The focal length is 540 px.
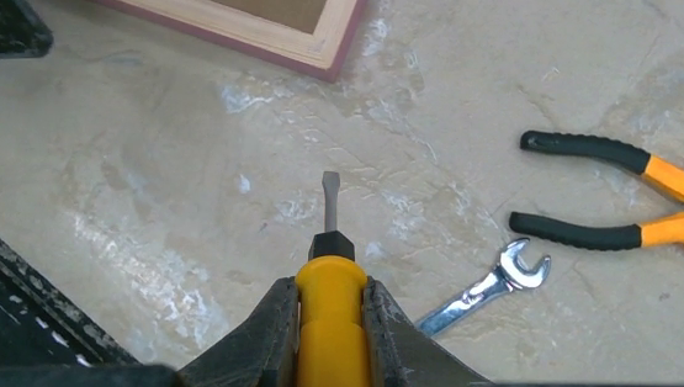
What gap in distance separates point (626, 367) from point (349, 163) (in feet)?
0.556

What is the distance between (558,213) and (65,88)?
0.899 ft

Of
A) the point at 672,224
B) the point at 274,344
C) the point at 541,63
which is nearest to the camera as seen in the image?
the point at 274,344

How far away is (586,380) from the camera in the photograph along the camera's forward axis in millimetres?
258

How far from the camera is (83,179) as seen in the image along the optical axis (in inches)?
11.49

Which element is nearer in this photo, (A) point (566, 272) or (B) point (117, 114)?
(A) point (566, 272)

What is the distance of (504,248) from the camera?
268mm

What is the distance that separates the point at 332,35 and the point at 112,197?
14.6 centimetres

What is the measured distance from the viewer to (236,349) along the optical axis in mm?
91

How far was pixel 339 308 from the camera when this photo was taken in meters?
0.120

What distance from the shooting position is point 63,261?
28.8cm

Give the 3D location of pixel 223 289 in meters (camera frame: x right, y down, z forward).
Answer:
(-0.062, 0.050, 0.279)

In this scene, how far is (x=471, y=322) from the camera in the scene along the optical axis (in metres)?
0.266

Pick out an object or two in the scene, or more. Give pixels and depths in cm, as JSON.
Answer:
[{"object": "small wrench", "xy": [483, 289], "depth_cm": 26.5}, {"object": "yellow screwdriver", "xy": [332, 365], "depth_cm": 10.3}]

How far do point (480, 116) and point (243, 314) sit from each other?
0.160 metres

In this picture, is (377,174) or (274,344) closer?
(274,344)

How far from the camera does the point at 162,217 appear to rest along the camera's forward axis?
28.6cm

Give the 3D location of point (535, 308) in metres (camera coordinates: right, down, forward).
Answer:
(0.096, 0.057, 0.264)
